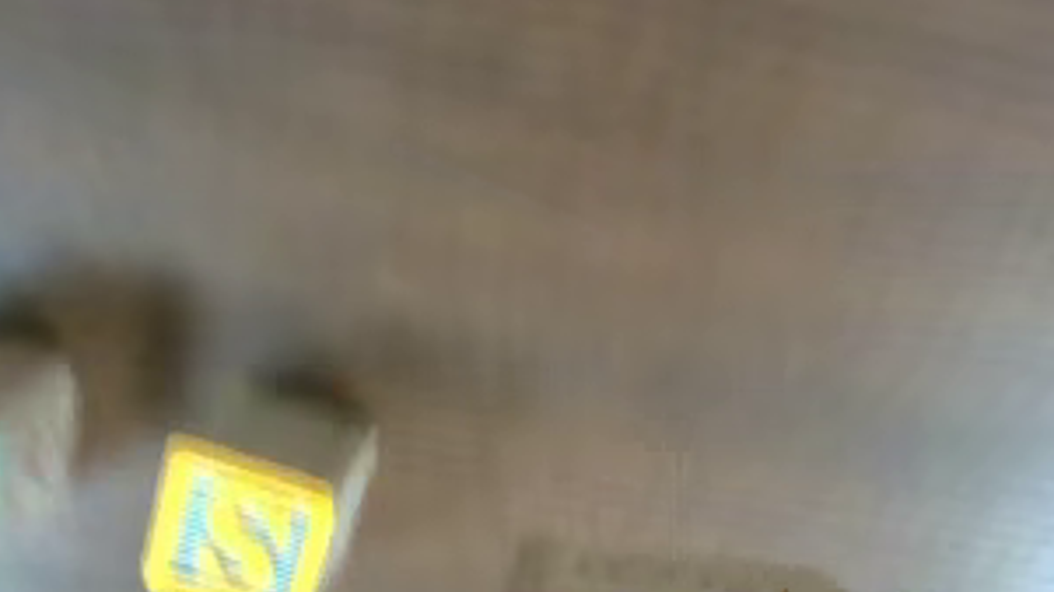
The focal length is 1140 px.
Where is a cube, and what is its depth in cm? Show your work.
Position in the image: (257, 495)
Endpoints: (161, 477), (348, 536)
Size in pixels = sqrt((348 - 161)^2 + (536 - 477)^2) = 196 px
Real size ≈ 3.4 cm
Depth = focal length * real size / size in pixels = 1140 * 3.4 / 196 = 19.8 cm
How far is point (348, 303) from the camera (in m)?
0.218
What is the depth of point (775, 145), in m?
0.205
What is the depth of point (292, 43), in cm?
20.4
